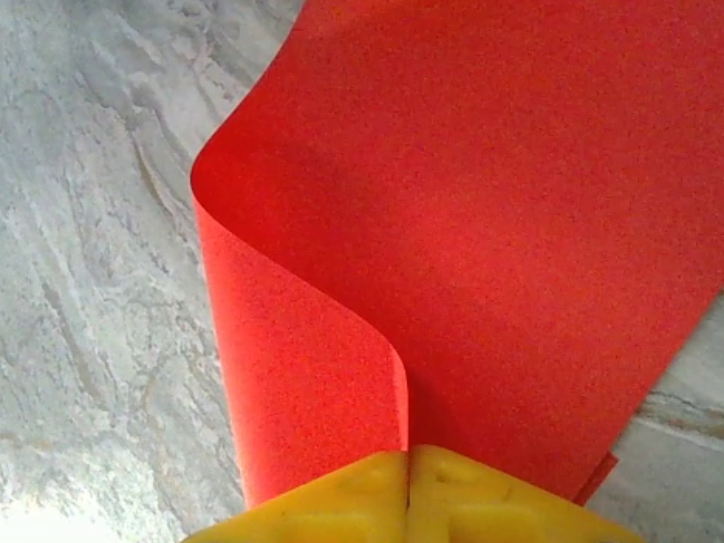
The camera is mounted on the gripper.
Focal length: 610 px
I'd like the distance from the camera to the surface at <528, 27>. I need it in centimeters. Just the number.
9.7
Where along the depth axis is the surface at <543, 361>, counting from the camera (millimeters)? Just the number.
97
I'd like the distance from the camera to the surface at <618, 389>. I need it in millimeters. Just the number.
91
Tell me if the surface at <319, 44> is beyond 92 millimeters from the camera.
Yes
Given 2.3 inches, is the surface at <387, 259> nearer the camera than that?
No
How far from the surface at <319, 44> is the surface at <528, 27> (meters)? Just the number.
0.045
